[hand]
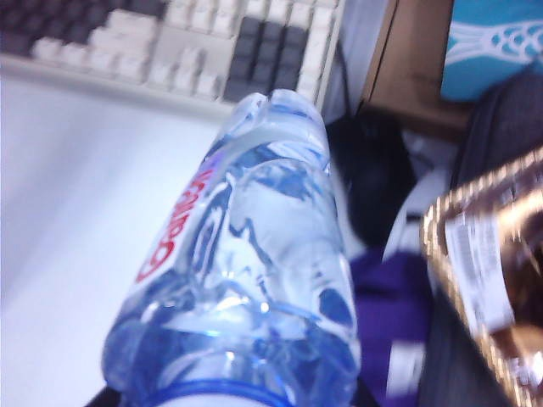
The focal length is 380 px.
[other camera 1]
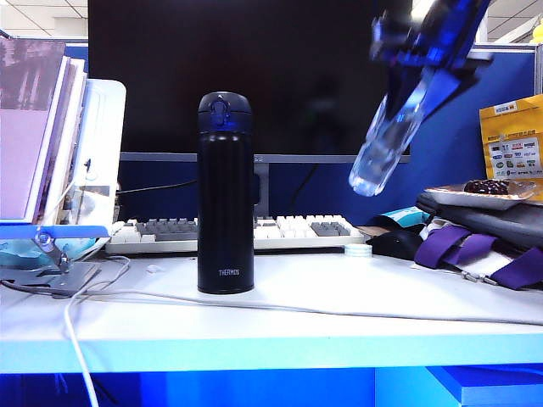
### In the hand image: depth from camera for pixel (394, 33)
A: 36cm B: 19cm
A

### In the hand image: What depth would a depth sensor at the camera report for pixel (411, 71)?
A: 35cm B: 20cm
A

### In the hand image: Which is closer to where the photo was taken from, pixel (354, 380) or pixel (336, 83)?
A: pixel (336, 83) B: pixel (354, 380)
B

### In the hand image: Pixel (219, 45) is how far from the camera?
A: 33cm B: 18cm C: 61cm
A

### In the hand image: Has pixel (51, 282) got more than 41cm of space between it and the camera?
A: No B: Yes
A

